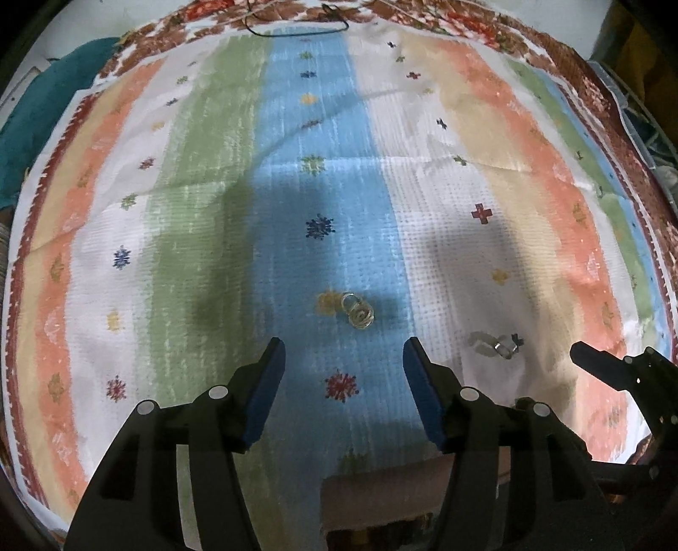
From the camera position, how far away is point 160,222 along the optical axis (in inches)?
7.24

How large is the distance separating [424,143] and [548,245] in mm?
166

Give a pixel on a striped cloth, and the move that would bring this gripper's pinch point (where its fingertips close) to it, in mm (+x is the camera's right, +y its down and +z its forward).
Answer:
(204,178), offset (-126, -127, 70)

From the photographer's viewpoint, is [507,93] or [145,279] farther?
[507,93]

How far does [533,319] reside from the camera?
181mm

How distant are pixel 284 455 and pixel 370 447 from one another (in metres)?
0.059

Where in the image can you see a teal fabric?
(38,123)

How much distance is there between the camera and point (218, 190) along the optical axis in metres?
0.197

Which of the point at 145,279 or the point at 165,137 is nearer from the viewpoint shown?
the point at 145,279

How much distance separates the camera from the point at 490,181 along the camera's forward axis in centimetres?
21.7

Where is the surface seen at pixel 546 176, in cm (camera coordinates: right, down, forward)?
(25.5, -13.1, 23.5)

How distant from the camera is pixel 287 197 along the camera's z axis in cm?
19.9

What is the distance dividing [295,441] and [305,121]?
0.909 ft

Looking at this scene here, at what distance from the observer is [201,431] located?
2.16 inches

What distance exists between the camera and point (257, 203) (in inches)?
7.73

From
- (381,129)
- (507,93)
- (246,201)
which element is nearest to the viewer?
(246,201)

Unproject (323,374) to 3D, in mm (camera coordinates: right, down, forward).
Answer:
(-14, 62, 164)

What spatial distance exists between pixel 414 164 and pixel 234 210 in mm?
161

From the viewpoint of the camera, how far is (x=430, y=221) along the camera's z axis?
7.83 inches

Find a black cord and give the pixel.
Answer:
(295,34)
